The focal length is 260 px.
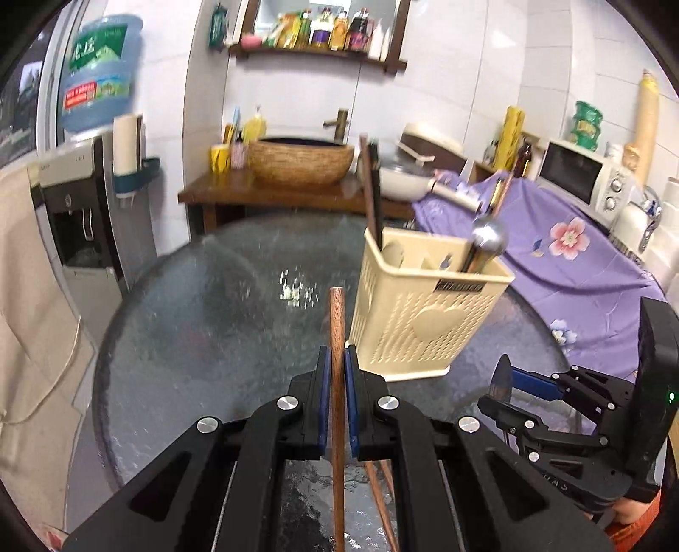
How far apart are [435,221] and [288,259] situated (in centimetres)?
58.3

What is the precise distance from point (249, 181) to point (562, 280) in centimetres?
108.6

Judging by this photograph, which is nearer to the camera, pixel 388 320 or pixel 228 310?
pixel 388 320

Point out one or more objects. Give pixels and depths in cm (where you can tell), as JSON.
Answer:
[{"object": "cream utensil basket", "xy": [424, 322], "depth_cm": 22.6}, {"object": "brown chopstick", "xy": [337, 339], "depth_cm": 11.8}, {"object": "glass table", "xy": [203, 322]}]

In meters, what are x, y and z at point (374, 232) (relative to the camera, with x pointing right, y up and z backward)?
(0.032, 0.048, -0.231)

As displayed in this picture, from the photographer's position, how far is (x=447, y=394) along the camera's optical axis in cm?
28.1

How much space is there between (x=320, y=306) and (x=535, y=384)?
29.5cm

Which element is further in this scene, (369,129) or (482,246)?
(369,129)

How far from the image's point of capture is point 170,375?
0.787 feet

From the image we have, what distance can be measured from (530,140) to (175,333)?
145.3cm

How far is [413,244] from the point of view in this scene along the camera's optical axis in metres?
0.253

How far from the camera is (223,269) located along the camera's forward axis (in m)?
0.412

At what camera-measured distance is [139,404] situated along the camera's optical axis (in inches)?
7.82

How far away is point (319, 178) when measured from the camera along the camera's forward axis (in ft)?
2.608

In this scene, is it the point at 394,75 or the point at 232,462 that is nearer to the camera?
the point at 232,462

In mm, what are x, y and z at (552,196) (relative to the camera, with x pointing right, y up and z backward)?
(840, 349, -721)

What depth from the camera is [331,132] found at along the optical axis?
1040mm

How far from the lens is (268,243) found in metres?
0.499
